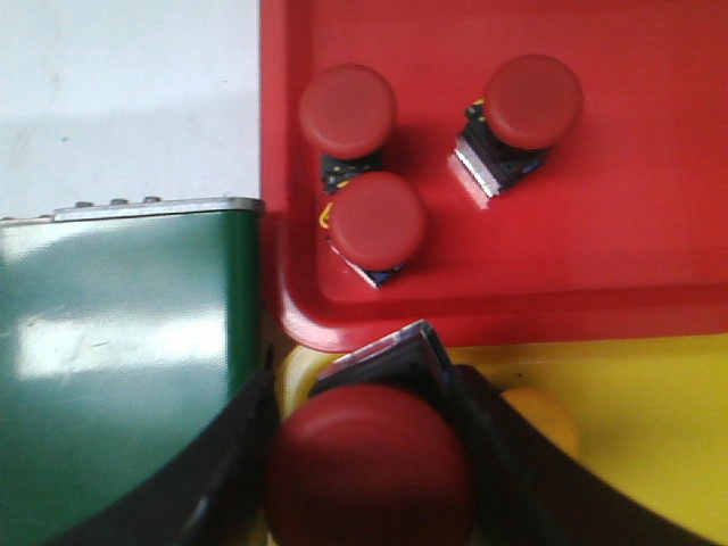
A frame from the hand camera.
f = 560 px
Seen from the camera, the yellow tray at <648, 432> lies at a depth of 27 centimeters.
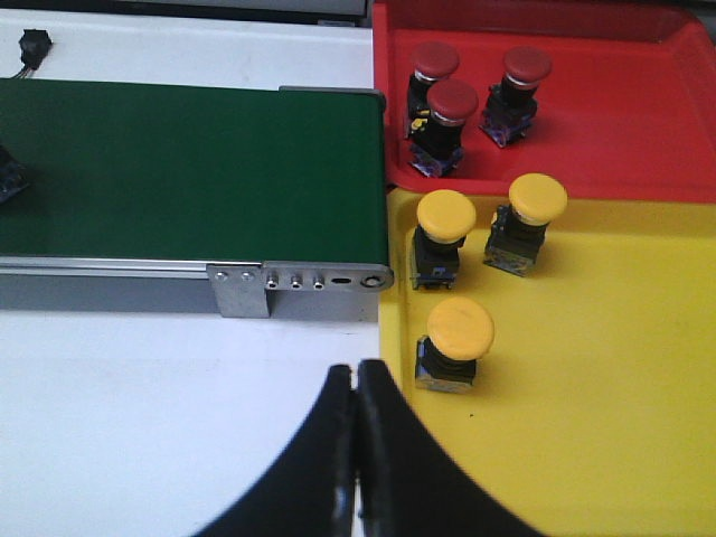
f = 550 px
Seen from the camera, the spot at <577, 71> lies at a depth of 54 centimeters.
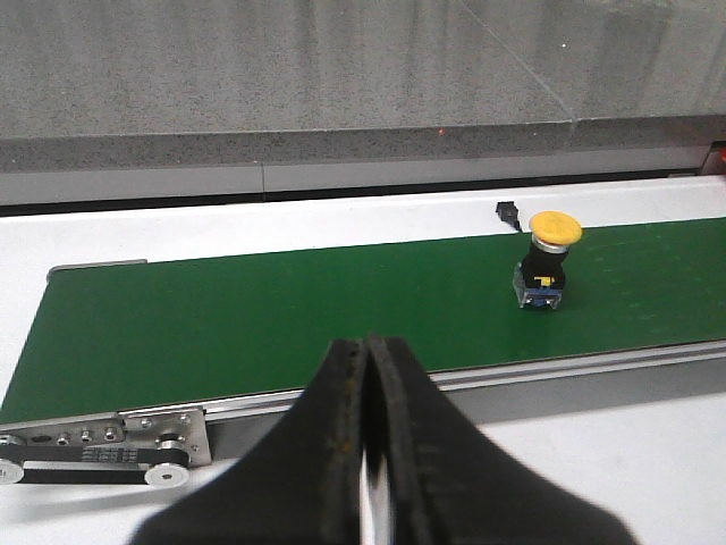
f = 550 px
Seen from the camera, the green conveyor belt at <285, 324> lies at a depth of 43 centimeters.
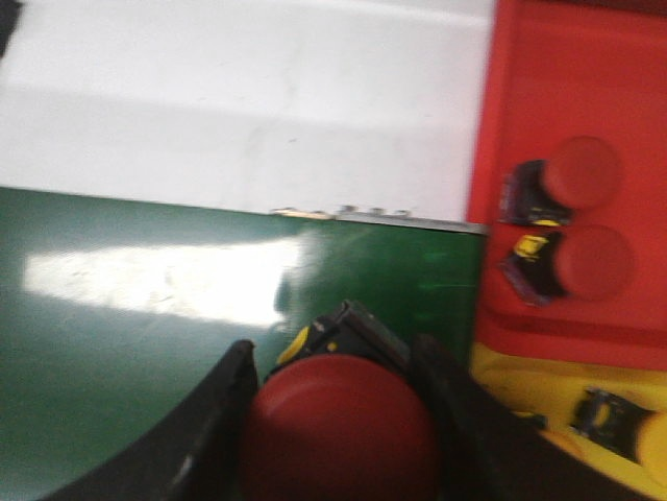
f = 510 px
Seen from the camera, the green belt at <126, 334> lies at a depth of 24 centimeters.
